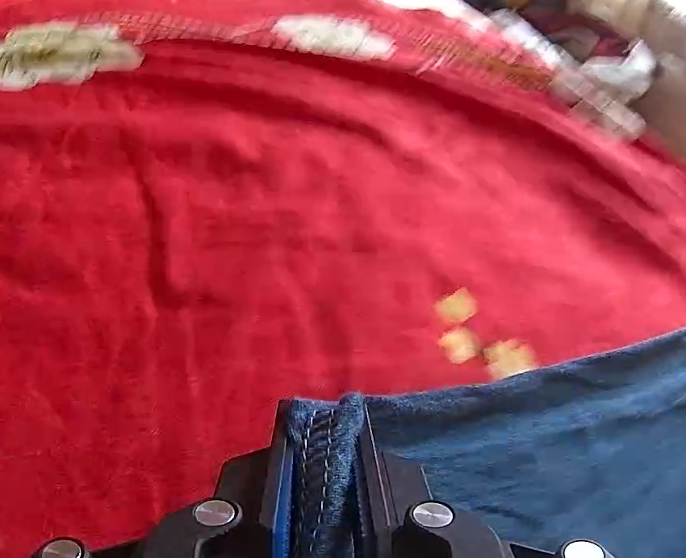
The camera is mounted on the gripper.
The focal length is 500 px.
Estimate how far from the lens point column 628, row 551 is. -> 12.9 cm
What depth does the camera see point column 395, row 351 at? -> 17.3 cm
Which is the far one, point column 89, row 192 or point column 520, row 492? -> point column 89, row 192
